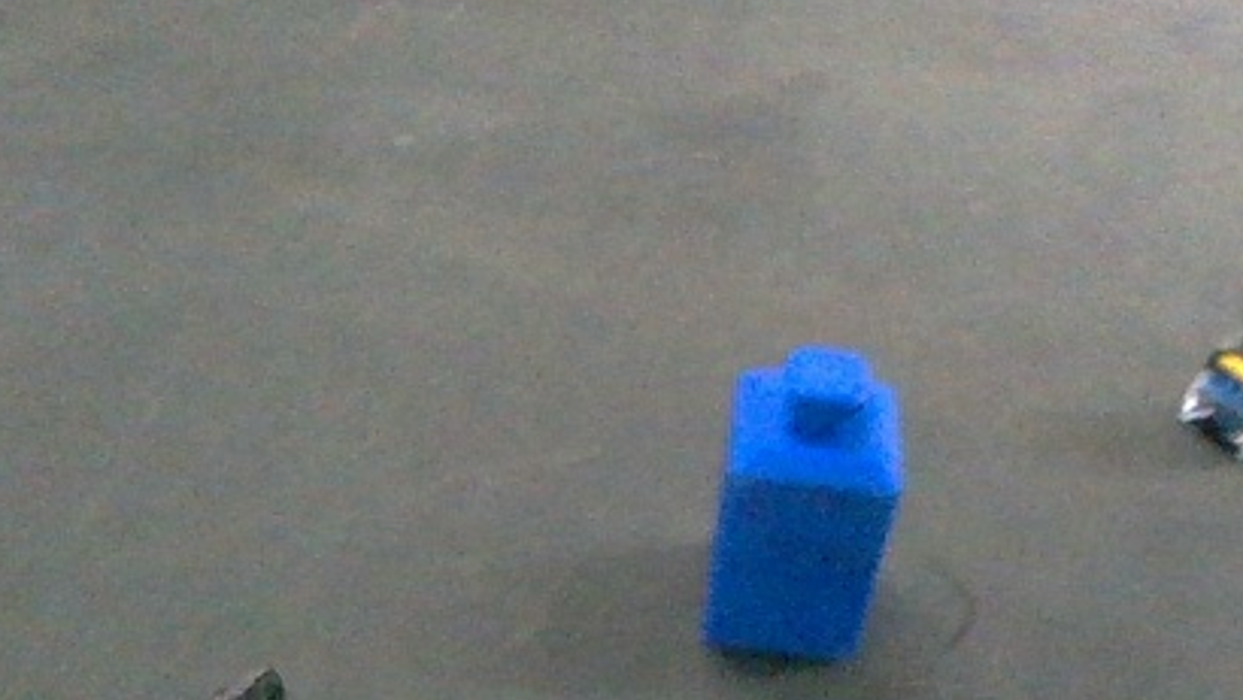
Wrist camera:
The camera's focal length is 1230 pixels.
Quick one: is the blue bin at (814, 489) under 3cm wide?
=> No
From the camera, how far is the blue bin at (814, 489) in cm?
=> 32.3cm
